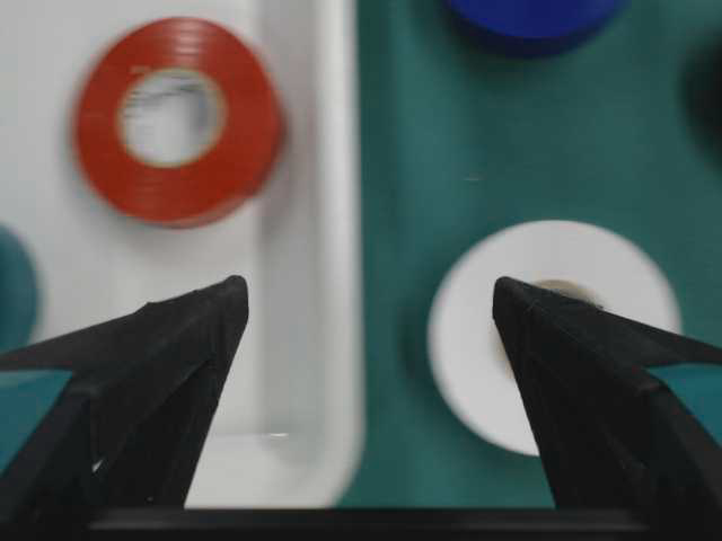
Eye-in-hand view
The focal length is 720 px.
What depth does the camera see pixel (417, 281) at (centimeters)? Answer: The camera is 25.2 centimeters from pixel (417, 281).
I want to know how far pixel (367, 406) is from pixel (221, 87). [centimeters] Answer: Roughly 12.2 centimeters in a straight line.
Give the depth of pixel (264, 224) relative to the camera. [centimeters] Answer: Somewhere near 26.1 centimeters.
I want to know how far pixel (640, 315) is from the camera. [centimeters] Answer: Maybe 22.5 centimeters.
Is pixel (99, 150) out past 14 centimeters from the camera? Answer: Yes
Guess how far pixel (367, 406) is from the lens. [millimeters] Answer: The camera is 248 millimeters from pixel (367, 406).
